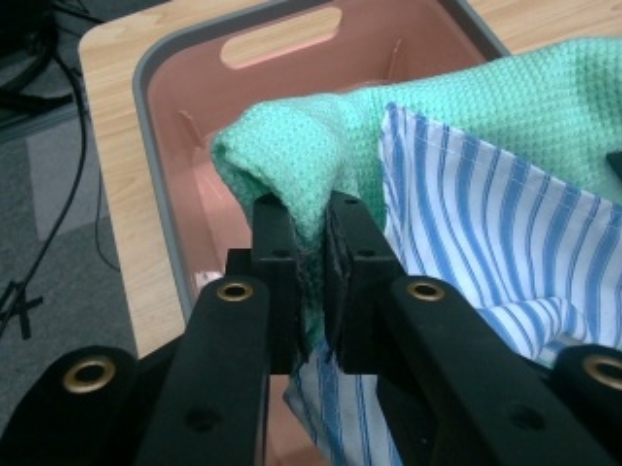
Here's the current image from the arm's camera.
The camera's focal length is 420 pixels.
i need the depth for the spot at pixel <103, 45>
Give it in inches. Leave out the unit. 14.7
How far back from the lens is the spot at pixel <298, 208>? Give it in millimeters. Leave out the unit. 101
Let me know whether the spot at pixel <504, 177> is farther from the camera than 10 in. no
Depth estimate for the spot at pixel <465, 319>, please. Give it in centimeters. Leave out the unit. 6.9
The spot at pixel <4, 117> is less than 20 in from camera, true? no
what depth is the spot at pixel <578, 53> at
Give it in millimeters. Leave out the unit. 126
